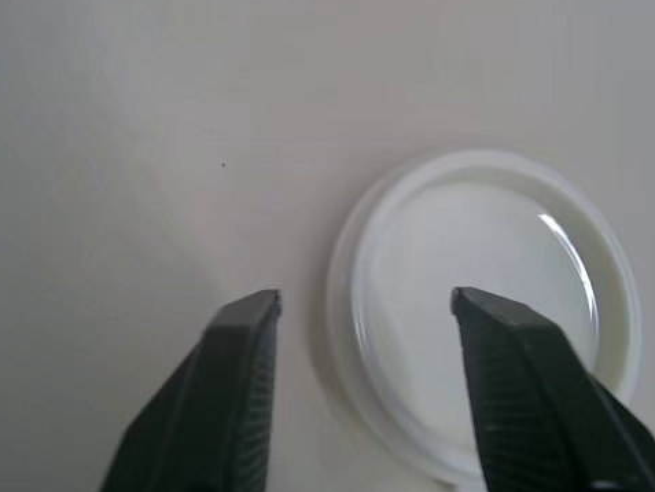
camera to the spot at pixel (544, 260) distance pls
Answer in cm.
About 15.1 cm.

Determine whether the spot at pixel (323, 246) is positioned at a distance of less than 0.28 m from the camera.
Yep.

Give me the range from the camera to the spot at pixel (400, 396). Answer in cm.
About 12.7 cm.

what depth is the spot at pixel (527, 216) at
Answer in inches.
About 6.0 in.

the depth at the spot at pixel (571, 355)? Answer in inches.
About 2.7 in.

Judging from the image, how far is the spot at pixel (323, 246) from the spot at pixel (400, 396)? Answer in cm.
About 4.1 cm.

